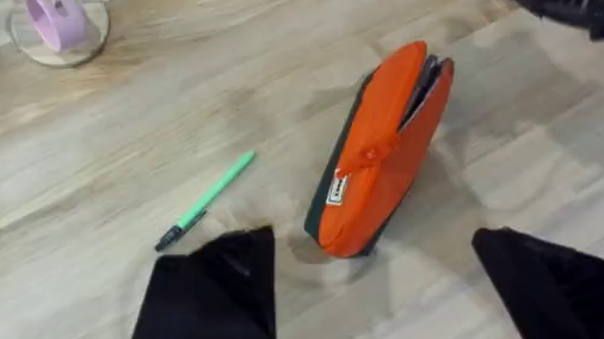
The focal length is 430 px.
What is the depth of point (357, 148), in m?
0.41
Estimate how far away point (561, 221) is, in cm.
49.8
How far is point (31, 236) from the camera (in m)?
0.44
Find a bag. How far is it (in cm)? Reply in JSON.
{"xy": [383, 154], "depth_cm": 38.8}
